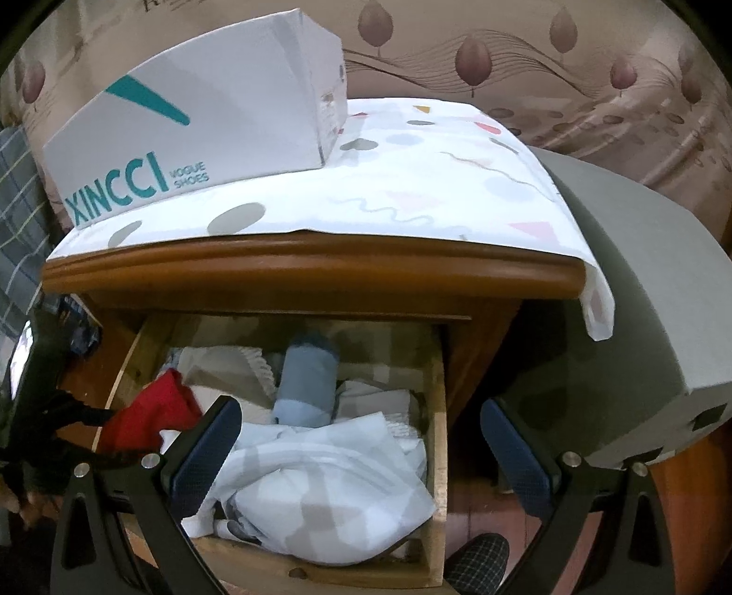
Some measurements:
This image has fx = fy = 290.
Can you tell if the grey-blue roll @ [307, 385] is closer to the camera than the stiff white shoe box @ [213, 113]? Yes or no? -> No
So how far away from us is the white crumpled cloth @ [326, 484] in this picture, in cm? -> Maybe 15.3 cm.
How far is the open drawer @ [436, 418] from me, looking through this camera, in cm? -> 21.2 cm or so.
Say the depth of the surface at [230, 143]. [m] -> Somewhere near 0.155 m.
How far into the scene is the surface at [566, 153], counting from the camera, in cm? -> Around 35.4 cm.
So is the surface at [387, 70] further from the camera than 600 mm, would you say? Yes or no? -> No
